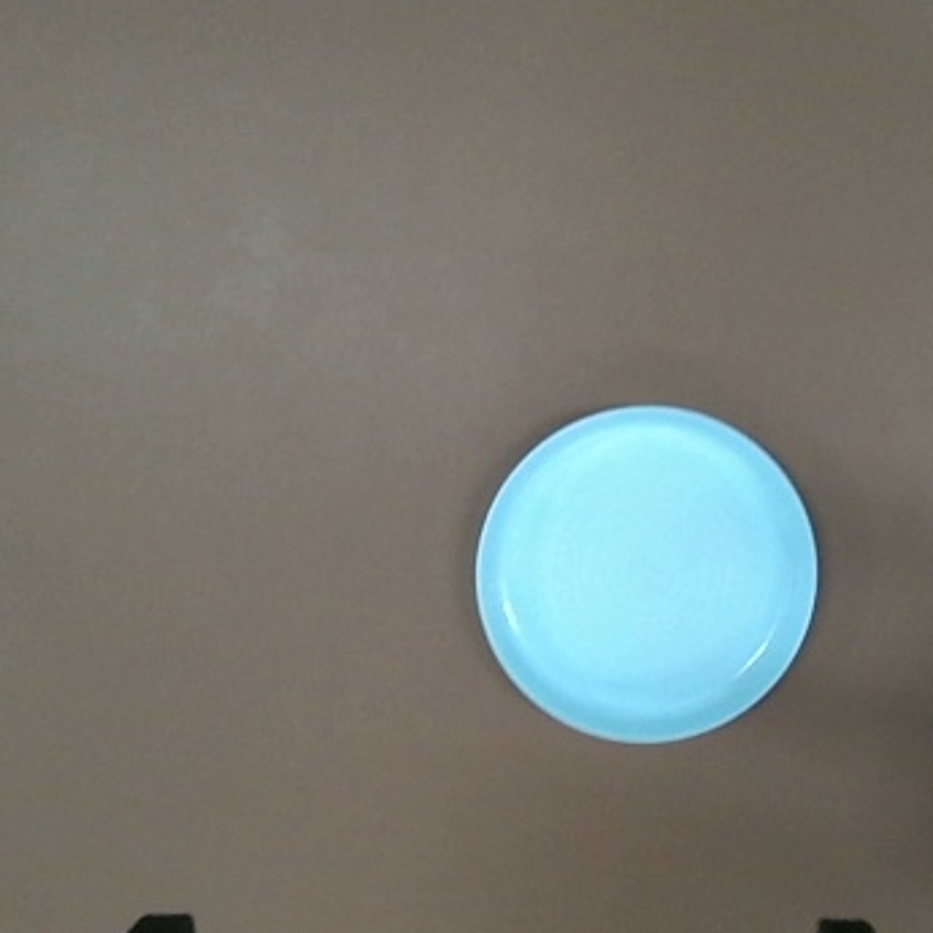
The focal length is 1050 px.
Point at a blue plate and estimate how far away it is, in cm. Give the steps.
Pixel: (650, 542)
Endpoints: (526, 694), (765, 455)
Size in pixels = √((765 - 526)² + (694 - 455)²) = 338 px
Physical size ≈ 18.7 cm
Depth = focal length · physical size / size in pixels = 1050 · 18.7 / 338 = 58.1 cm
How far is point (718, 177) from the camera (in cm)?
55.7
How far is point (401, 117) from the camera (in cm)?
55.7
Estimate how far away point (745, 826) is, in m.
0.62
